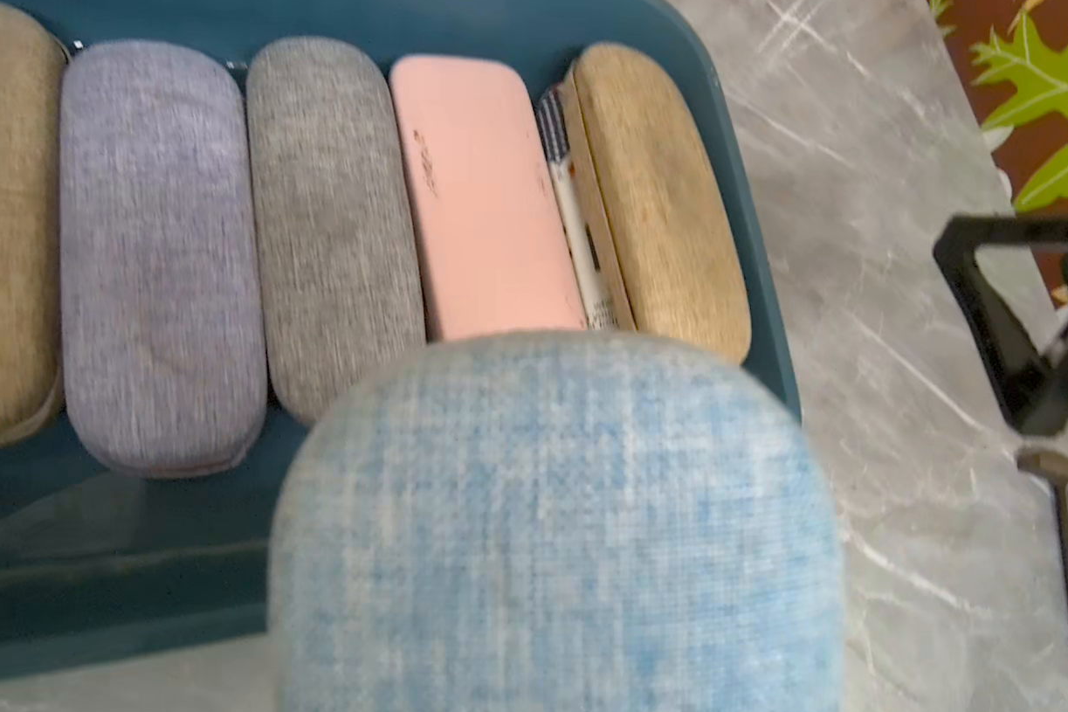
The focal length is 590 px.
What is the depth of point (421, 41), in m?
0.28
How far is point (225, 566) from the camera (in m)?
0.22
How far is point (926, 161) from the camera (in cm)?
46.3
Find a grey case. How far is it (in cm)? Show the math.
Location: (164, 354)
Edge pixels: (148, 42), (169, 476)
Apparent size = sqrt((169 - 148)^2 + (476 - 42)^2) = 435 px
Real size ≈ 15.9 cm
Distance = focal length * real size / apparent size = 590 * 15.9 / 435 = 21.6 cm
